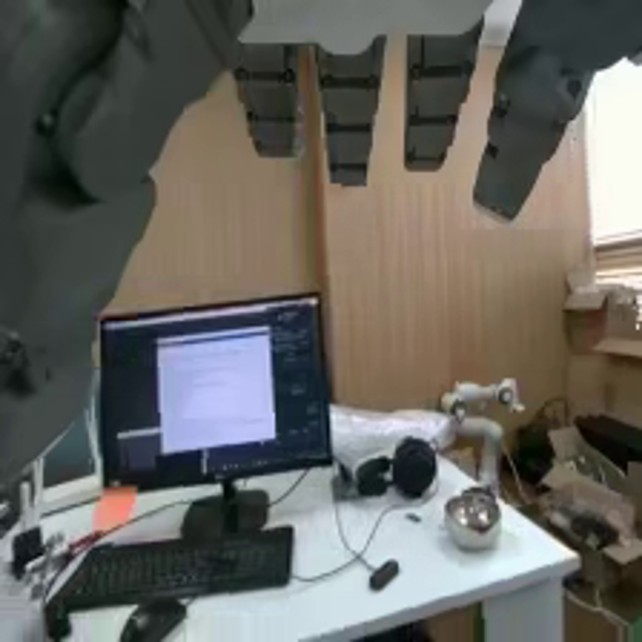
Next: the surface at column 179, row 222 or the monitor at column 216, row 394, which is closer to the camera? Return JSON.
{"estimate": "monitor at column 216, row 394"}
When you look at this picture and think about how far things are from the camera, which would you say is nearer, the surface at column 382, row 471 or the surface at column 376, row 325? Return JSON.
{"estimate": "surface at column 382, row 471"}
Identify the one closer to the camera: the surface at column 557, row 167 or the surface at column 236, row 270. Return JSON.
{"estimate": "surface at column 236, row 270"}
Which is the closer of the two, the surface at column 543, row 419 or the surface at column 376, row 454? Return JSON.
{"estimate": "surface at column 376, row 454"}
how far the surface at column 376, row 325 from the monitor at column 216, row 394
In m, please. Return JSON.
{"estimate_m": 1.74}
